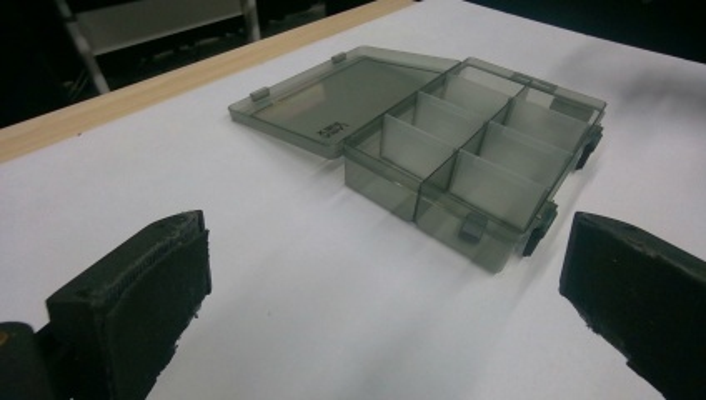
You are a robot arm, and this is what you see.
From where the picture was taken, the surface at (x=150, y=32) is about 1488 millimeters away.
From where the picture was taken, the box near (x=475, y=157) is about 243 millimeters away.
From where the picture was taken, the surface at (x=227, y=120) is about 334 millimeters away.
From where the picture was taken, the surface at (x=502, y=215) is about 254 millimeters away.
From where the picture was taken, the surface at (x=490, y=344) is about 199 millimeters away.
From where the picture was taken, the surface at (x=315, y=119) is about 334 millimeters away.
